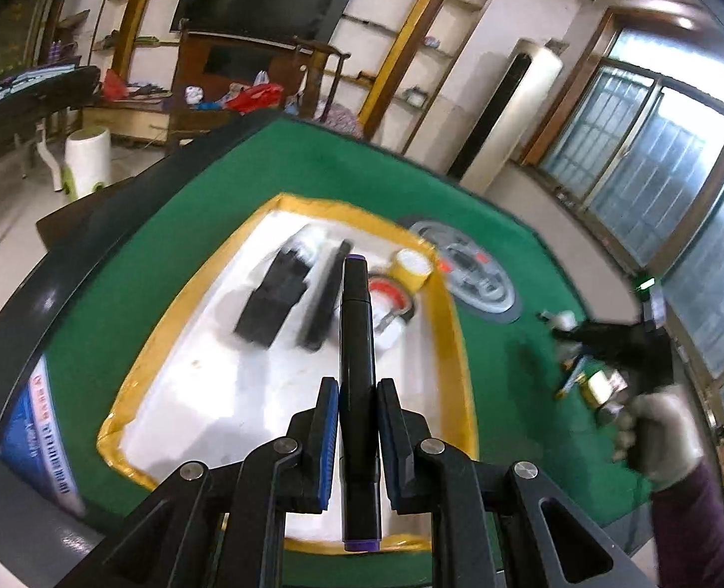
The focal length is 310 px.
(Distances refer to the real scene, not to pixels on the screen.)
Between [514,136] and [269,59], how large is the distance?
182.6 centimetres

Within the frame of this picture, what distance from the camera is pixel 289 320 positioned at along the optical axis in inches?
9.18

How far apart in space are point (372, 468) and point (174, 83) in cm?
280.0

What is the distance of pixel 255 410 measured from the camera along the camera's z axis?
0.173 metres

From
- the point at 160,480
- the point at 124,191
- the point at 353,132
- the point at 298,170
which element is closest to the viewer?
the point at 160,480

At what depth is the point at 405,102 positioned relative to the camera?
75.79 inches

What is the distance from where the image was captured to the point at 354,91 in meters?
1.923

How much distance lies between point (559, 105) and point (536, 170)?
55.6 centimetres

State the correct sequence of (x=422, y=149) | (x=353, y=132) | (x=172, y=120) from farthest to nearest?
(x=422, y=149) > (x=353, y=132) > (x=172, y=120)

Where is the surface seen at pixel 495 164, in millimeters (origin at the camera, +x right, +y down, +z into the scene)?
(939, -919, 1878)

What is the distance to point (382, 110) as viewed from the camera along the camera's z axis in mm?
1966

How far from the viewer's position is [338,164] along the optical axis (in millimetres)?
542

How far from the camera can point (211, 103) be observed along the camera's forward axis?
5.657ft

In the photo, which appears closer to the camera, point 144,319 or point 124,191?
point 144,319

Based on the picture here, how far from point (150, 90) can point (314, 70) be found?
158.8cm

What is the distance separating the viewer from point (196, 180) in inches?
12.85

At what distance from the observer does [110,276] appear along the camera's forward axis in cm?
18.8

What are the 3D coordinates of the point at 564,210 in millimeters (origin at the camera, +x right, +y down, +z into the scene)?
(1177, -498, 1457)

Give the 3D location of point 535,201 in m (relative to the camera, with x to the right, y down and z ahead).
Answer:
(1.127, -0.609, 1.705)

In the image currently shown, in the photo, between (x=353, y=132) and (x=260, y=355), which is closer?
(x=260, y=355)

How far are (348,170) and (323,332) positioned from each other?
15.90 inches

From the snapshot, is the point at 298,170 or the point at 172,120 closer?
the point at 298,170

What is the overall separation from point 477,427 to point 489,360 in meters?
0.093
